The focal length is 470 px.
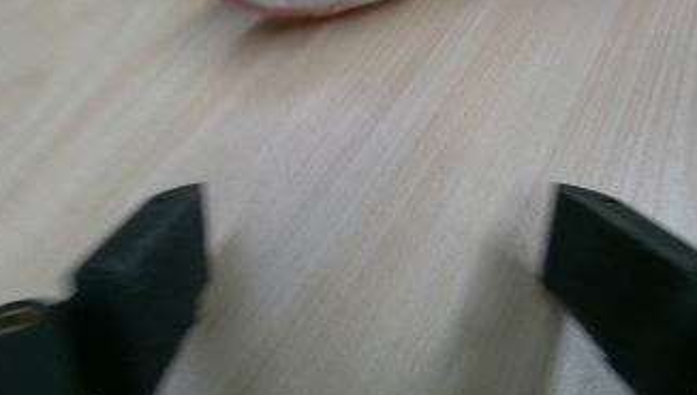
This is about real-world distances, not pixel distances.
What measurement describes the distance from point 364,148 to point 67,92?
84 millimetres

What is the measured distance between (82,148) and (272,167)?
51mm

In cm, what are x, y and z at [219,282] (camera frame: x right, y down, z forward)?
(-2.9, 1.9, 10.5)

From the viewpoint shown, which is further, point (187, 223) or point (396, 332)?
point (396, 332)

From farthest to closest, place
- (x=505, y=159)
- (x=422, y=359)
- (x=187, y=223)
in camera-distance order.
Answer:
(x=505, y=159) → (x=422, y=359) → (x=187, y=223)

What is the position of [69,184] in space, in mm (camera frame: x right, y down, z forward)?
(-70, -3, 114)

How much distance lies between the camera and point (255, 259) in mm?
108

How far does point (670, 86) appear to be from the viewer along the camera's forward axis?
13.0 centimetres

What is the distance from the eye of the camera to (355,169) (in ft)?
0.386

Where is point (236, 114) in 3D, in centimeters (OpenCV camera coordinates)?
(-3.0, -2.3, 12.4)

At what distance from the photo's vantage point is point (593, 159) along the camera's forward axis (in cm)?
12.0

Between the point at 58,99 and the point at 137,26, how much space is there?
32mm

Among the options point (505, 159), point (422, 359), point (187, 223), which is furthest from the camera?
point (505, 159)

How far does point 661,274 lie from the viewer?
63 mm

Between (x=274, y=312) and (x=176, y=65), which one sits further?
(x=176, y=65)

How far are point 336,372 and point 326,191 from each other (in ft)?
0.138

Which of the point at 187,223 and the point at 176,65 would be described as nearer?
the point at 187,223

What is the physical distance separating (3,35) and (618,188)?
178 millimetres

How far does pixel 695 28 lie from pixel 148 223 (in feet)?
0.526

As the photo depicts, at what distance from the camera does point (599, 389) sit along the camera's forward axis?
3.87 inches

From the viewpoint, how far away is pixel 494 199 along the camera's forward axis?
0.115 metres

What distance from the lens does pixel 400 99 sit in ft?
0.416

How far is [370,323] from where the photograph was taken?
10.3cm
